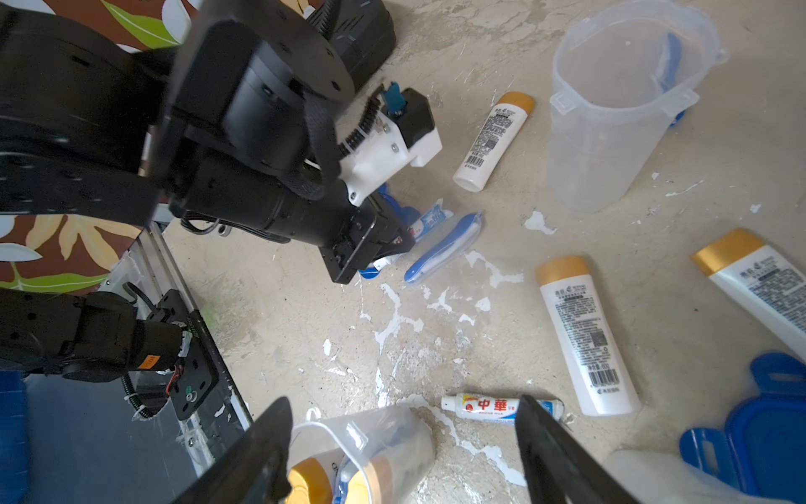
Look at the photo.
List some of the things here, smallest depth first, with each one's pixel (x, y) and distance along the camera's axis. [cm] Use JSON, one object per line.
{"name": "white bottle", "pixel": [603, 385], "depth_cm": 21.6}
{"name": "clear plastic container", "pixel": [621, 168], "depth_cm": 21.7}
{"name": "toothpaste tube", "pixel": [469, 406], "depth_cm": 25.1}
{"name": "toothpaste tube", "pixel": [465, 232], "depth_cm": 30.7}
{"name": "white bottle", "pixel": [506, 119], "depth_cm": 32.2}
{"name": "toothpaste tube", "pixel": [431, 219], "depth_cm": 32.7}

